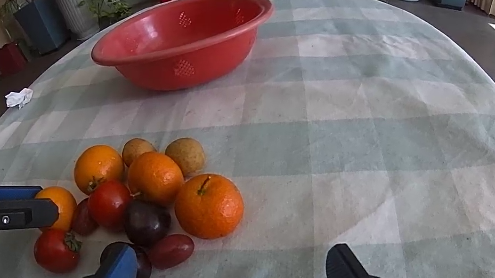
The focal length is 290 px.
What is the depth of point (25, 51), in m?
2.148
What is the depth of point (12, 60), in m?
2.016
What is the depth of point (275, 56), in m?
0.288
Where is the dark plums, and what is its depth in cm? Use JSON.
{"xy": [147, 222], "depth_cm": 16.1}
